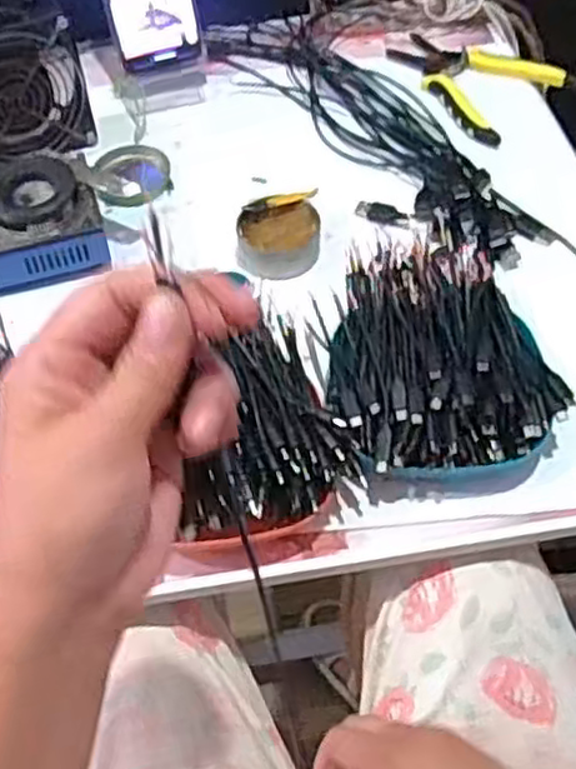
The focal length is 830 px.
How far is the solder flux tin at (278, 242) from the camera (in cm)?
64.4
